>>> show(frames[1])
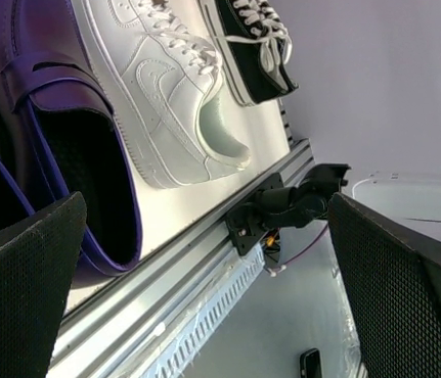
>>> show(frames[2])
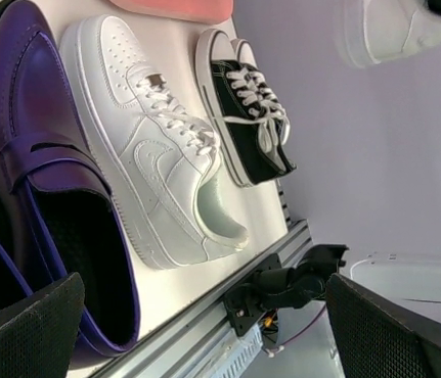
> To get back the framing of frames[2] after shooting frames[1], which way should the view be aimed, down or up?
up
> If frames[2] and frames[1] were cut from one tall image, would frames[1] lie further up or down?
down
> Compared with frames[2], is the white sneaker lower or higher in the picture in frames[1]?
higher
